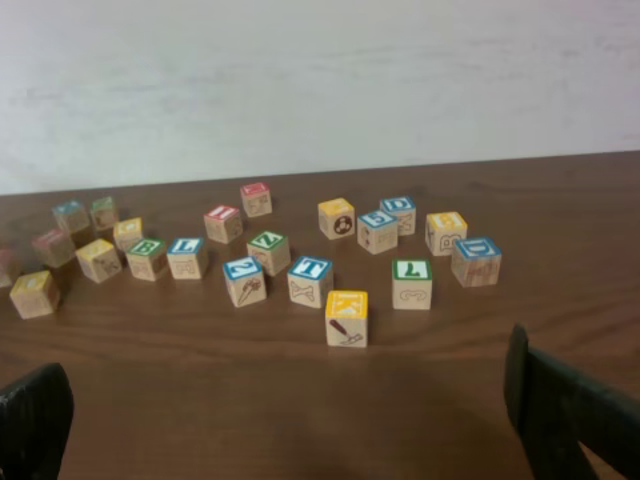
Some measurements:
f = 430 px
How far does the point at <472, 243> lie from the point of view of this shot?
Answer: 38.4cm
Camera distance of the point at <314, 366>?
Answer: 31.7cm
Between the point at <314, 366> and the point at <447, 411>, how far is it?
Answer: 9.3cm
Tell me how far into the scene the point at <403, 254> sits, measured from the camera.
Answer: 42.9cm
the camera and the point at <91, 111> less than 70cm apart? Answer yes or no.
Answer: yes
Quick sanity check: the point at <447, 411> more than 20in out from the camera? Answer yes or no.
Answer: no
